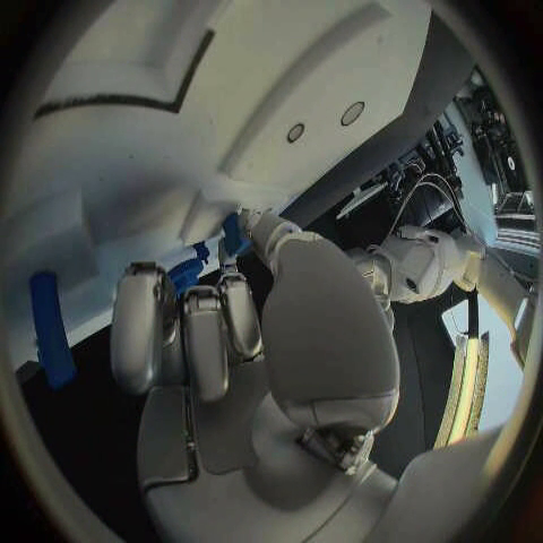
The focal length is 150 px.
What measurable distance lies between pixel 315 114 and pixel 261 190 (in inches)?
2.69

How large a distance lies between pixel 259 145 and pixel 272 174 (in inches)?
1.46

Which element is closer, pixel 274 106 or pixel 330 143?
pixel 274 106

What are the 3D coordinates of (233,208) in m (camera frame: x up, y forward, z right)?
(0.042, 0.122, -0.028)

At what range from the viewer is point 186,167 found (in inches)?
2.43

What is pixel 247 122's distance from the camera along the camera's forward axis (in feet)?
0.197

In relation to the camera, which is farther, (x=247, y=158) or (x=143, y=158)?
(x=247, y=158)

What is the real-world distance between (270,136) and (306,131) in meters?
0.027

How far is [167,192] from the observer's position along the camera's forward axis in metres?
0.066

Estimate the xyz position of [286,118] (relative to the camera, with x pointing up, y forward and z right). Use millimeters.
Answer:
(61, 61, 10)

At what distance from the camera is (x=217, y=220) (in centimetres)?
12.0

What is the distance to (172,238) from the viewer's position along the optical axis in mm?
106

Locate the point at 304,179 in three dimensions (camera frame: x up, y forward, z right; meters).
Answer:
(0.082, 0.156, 0.042)

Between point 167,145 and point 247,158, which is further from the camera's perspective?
point 247,158

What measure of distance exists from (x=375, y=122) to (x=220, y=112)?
0.148 metres

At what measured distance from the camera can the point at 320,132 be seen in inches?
3.36

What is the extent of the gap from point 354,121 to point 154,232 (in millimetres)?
161

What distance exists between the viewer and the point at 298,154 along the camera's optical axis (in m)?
0.099

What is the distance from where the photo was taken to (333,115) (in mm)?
72

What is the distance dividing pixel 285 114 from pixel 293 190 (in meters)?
0.111

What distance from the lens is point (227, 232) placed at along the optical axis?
12.5 cm

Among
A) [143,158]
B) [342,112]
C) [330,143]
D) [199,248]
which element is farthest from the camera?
[199,248]

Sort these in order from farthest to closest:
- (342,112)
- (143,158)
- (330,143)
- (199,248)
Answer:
(199,248)
(330,143)
(342,112)
(143,158)
